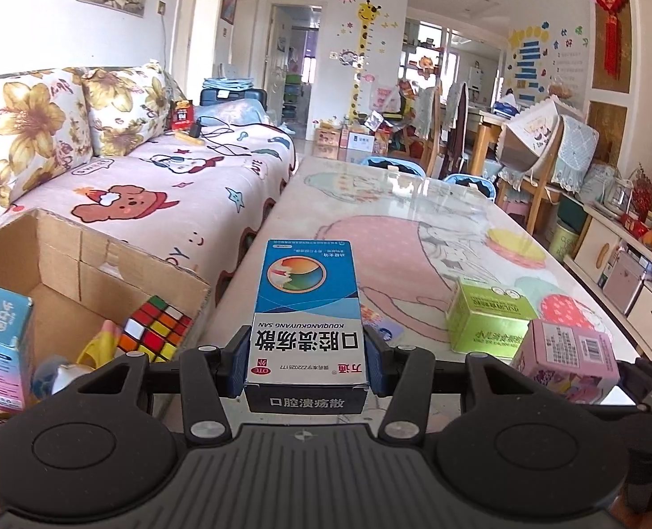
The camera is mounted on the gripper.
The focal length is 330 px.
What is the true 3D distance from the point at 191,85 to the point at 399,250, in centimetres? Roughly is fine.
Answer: Somewhere around 249 centimetres.
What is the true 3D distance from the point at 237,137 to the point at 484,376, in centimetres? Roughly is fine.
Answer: Somewhere around 148 centimetres.
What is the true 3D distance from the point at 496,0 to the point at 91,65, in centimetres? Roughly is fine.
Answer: Somewhere around 370 centimetres.
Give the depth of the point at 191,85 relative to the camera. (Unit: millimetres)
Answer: Roughly 2179 millimetres from the viewpoint.
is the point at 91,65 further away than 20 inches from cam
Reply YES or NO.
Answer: YES.
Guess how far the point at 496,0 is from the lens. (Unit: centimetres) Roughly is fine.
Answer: Approximately 231 centimetres.
